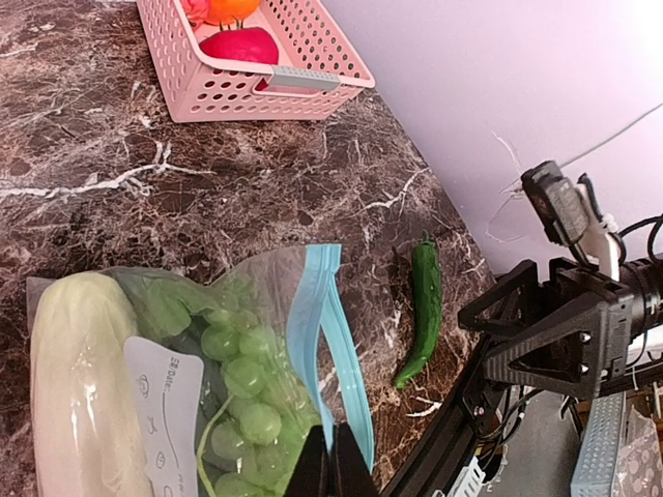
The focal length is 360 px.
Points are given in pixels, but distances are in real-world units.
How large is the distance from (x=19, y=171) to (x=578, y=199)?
0.377 m

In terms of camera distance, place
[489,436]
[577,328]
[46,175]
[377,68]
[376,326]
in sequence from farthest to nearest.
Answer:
1. [377,68]
2. [489,436]
3. [376,326]
4. [46,175]
5. [577,328]

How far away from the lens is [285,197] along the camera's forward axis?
32.5cm

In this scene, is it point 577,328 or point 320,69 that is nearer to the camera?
point 577,328

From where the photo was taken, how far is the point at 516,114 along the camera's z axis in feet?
1.564

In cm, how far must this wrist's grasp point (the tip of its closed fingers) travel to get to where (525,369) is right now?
15.1

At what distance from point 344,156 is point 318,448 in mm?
363

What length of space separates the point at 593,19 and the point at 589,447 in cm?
73.1

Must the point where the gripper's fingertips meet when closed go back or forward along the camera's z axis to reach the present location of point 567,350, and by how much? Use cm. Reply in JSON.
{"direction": "forward", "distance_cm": 8.3}

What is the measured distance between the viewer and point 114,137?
0.788ft

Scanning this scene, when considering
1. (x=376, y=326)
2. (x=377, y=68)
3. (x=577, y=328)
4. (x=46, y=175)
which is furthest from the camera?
(x=377, y=68)

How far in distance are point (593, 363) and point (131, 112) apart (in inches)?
15.09

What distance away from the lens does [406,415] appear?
30.7cm

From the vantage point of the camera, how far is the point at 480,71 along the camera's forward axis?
1.591ft

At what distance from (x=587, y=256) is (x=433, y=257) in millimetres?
197

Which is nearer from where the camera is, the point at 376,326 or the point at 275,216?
the point at 275,216

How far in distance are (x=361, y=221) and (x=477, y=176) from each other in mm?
305

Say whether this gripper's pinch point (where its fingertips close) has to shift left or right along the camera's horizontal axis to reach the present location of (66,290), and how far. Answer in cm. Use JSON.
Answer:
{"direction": "left", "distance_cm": 12.5}

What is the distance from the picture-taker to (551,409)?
0.497 meters

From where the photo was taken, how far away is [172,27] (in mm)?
239

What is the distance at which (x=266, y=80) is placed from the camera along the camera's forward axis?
0.261 meters

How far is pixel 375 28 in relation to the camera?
0.561 metres

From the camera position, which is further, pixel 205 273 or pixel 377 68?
pixel 377 68

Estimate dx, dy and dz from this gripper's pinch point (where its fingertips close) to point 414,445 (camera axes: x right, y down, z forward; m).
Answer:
(0.086, 0.133, 0.205)

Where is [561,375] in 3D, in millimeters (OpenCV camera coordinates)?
(147, 77, 175)

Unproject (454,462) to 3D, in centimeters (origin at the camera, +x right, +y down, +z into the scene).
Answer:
(14.1, 22.8, 31.7)

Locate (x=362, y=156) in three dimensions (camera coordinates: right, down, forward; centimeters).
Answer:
(4.9, -11.4, 42.6)
